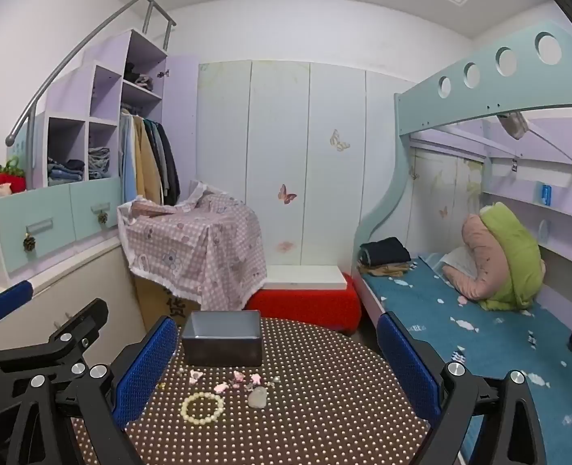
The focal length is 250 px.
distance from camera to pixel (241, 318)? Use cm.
Around 45.4 centimeters

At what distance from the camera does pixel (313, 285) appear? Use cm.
Around 151.1 centimeters

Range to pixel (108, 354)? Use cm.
Around 78.8 centimeters

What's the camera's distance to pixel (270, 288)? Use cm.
Around 150.6 centimeters

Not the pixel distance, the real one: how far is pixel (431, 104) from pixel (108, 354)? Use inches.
Around 78.9 inches

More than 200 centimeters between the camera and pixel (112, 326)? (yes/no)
No

